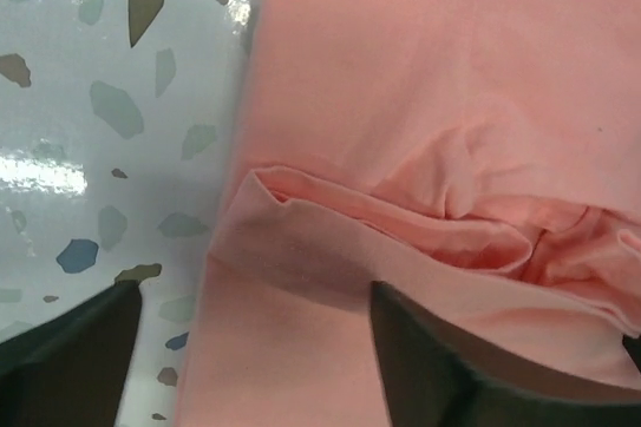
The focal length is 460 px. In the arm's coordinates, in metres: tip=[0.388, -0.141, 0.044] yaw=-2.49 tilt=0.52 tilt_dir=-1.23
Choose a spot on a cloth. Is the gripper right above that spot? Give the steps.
Cloth: pixel (260, 393)
Where the gripper would land: (250, 277)
Error right in the image: about 0.003 m
Error up in the image: about -0.051 m
Image right, in the arm's axes = (cos(yaw), sin(yaw)) = (cos(-2.49), sin(-2.49)) = (-0.795, -0.606)
Image up, in the arm's axes = (-sin(yaw), cos(yaw)) = (0.606, -0.795)
Move = error right * image right + error up * image up = 0.003 * (-0.795, -0.606) + (-0.051) * (0.606, -0.795) = (-0.033, 0.039) m
Goal = tip + move = (0.388, -0.141) + (-0.033, 0.039) = (0.355, -0.102) m
Distance to move = sqrt((-0.033)^2 + 0.039^2) = 0.051 m
Lined up (within 0.02 m)? 0.051 >= 0.02, so no
